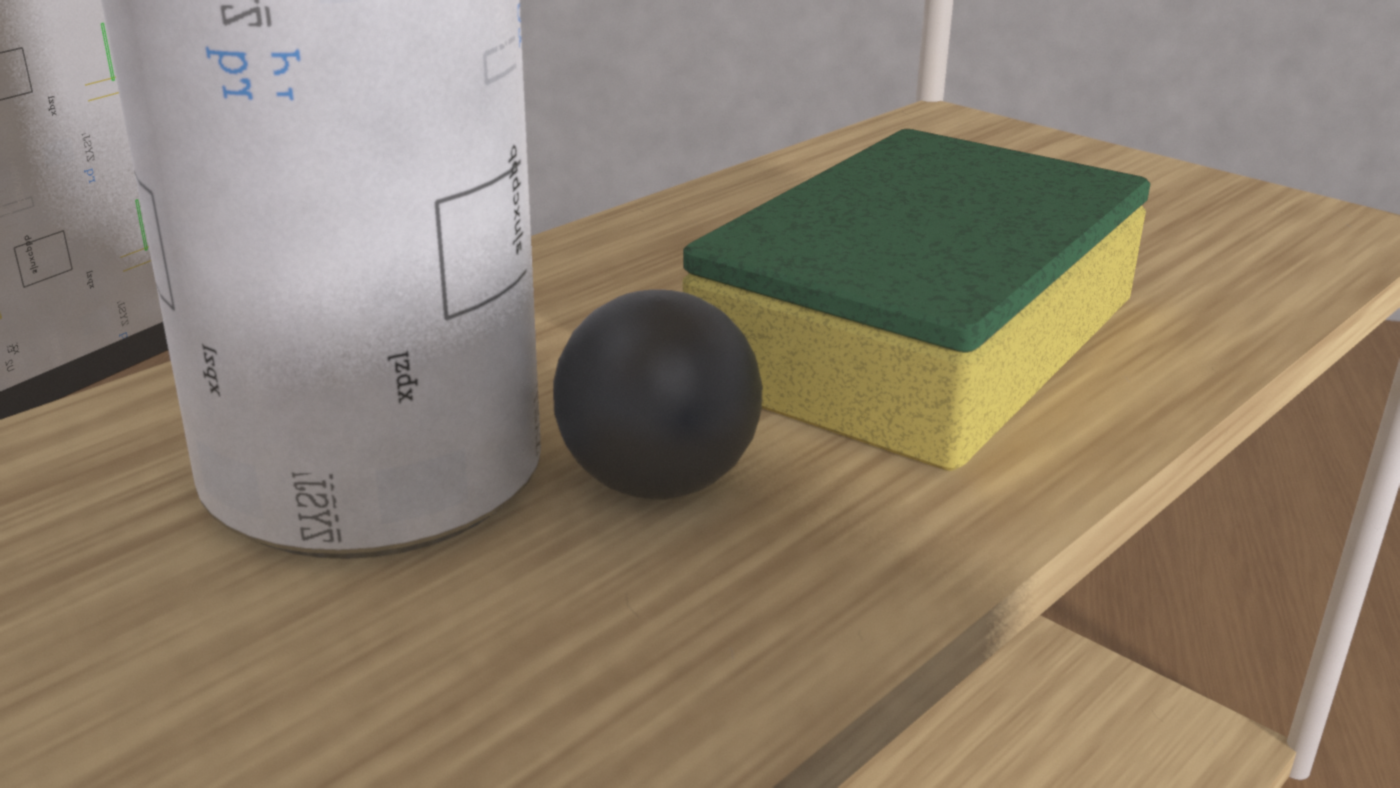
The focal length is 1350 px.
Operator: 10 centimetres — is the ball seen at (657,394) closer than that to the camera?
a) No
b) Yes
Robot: a)
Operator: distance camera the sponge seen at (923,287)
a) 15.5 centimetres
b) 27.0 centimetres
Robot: b)
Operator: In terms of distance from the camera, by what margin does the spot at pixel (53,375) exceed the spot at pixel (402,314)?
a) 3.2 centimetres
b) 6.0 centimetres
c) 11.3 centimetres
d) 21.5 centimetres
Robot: d)
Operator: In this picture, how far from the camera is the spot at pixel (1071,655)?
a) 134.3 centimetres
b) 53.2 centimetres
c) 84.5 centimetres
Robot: b)
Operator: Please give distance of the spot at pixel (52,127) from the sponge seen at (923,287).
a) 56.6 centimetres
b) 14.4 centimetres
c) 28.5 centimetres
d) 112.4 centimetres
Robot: c)
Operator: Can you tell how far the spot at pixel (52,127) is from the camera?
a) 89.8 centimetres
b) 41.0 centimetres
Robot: b)
